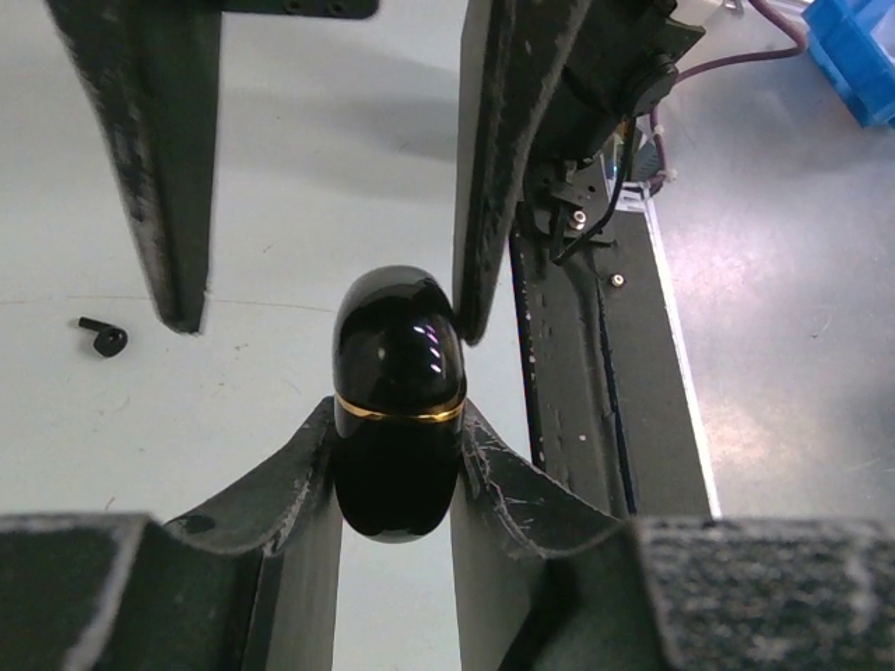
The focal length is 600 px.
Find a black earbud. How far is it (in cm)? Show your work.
Pixel: (109, 343)
Edges: (86, 317), (121, 352)
Apparent size = sqrt((121 - 86)^2 + (352 - 317)^2) = 49 px
Real size ≈ 2.9 cm
Distance from the camera = focal length * real size / apparent size = 600 * 2.9 / 49 = 35.5 cm
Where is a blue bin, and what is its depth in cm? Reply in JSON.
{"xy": [891, 101], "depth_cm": 60.3}
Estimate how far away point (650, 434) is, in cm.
40.9
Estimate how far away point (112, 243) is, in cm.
36.7
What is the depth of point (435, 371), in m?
0.100
